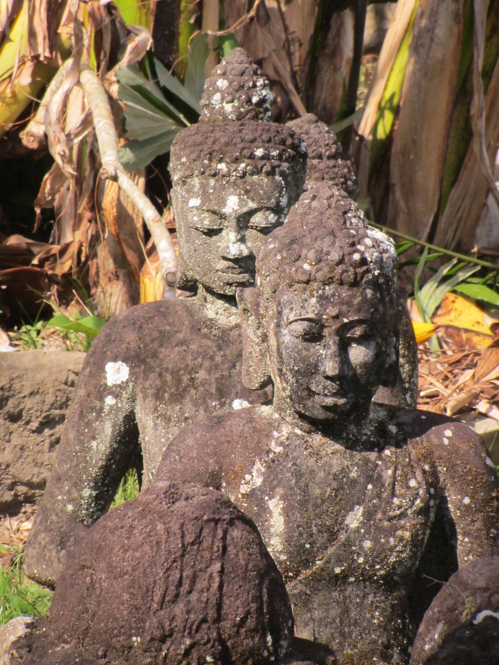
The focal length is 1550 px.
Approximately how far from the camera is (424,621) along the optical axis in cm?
287

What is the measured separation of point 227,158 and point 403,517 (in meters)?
1.38

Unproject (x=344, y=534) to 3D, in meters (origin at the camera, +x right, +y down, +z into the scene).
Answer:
(0.20, 0.42, 3.21)

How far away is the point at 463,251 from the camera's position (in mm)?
10102

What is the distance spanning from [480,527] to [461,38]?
634 centimetres

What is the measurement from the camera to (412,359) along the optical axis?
4.38 metres

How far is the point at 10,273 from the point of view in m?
9.87

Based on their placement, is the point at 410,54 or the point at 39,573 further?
the point at 410,54

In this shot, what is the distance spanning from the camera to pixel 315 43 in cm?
948

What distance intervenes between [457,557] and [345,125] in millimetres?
6175

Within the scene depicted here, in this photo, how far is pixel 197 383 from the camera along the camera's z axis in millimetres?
4309

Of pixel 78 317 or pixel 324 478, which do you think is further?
pixel 78 317

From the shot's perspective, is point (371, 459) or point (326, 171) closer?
point (371, 459)

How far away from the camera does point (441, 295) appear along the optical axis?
31.1ft

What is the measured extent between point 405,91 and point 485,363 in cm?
203

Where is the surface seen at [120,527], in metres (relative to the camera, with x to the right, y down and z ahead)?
(-0.21, 0.32, 2.57)

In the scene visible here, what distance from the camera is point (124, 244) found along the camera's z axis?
920cm

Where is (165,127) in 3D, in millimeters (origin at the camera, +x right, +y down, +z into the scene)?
(-465, -1143, 8617)

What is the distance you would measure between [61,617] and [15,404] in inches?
179

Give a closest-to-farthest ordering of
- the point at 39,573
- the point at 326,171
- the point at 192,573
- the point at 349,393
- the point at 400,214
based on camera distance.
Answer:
the point at 192,573 → the point at 349,393 → the point at 39,573 → the point at 326,171 → the point at 400,214

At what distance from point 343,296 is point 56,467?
1722mm

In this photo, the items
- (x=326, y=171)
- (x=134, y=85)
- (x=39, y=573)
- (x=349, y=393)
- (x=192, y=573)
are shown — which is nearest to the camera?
(x=192, y=573)

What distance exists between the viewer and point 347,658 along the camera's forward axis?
321cm
